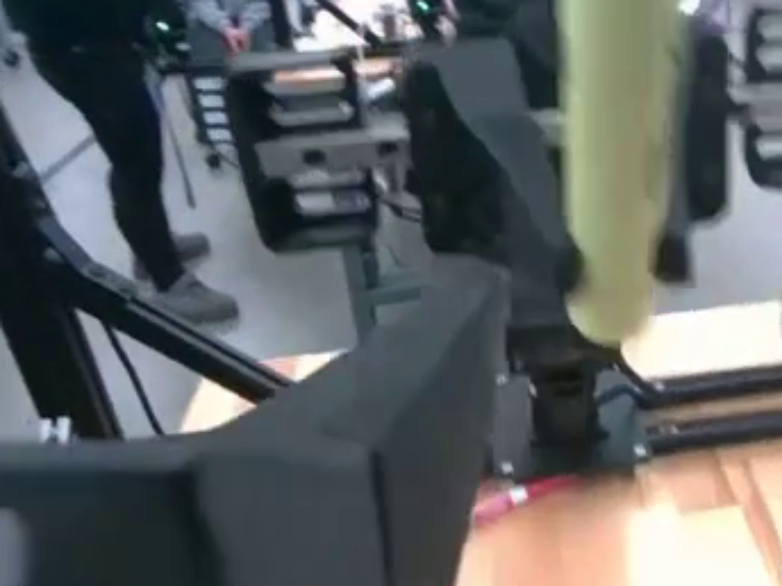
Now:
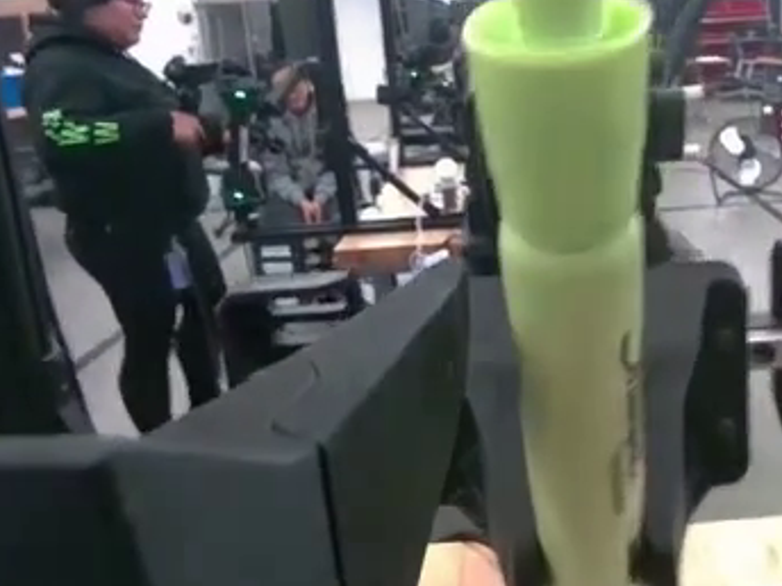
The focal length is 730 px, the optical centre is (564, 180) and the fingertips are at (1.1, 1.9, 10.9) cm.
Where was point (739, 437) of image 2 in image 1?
[719, 181]
